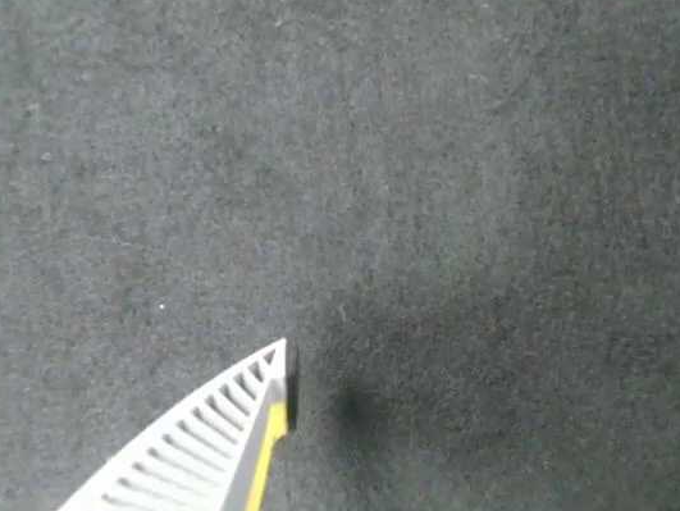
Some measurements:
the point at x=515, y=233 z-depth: 0.144m.
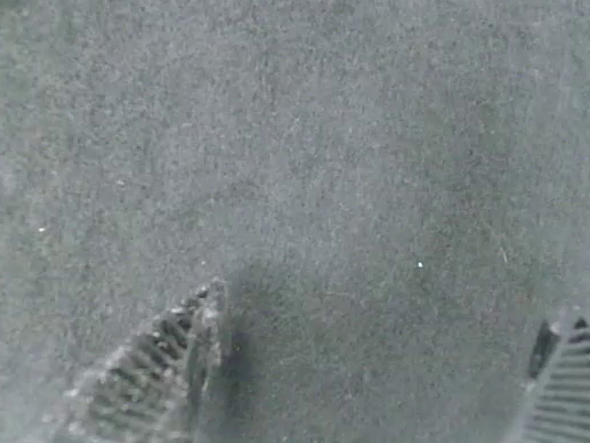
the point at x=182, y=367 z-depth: 0.098m.
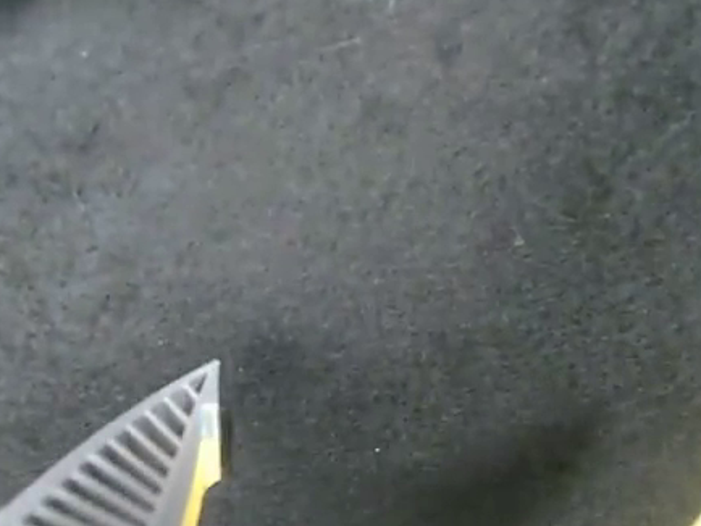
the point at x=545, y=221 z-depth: 0.132m.
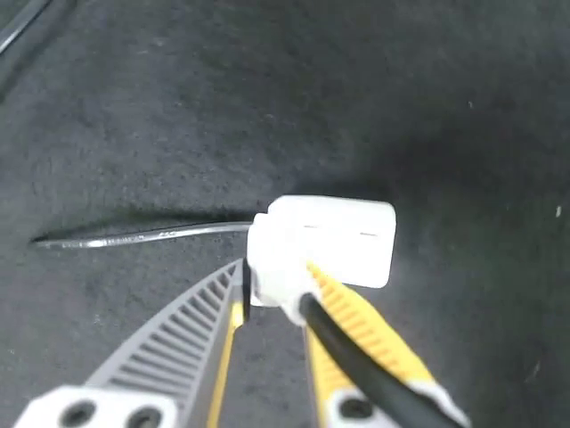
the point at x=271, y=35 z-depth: 0.165m.
